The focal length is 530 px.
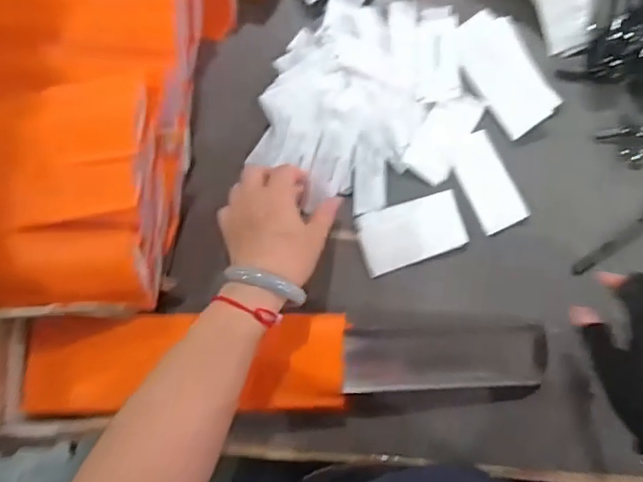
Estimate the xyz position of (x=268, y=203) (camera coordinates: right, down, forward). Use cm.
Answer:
(-4.1, -3.2, 44.6)

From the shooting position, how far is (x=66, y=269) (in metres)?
0.549

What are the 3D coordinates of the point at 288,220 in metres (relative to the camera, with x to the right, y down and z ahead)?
(-0.024, -0.018, 0.444)

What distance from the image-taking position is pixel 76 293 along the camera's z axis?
57.6 cm

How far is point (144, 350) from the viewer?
519mm

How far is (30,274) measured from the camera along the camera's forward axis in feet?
1.780

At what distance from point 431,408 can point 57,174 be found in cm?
38.1

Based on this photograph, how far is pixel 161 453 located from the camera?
36.7 centimetres

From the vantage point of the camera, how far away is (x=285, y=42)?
0.555 metres

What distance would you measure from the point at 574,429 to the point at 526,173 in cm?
24.1

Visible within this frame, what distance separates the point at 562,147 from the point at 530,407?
24.9cm

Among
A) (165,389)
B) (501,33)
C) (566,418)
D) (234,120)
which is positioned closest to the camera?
(165,389)

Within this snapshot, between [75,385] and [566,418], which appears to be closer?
[566,418]

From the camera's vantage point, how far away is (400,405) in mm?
473

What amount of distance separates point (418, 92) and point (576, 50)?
16.4cm

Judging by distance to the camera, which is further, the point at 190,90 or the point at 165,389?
the point at 190,90

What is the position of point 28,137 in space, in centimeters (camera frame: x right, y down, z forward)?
(-23.0, -8.5, 47.1)

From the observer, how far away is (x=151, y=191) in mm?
493

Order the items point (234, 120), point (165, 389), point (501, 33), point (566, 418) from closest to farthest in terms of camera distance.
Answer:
point (165, 389)
point (566, 418)
point (501, 33)
point (234, 120)

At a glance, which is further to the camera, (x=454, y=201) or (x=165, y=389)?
(x=454, y=201)

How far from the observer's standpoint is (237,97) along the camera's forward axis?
0.555 m

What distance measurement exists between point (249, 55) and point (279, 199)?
0.186m

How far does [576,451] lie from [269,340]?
11.52 inches
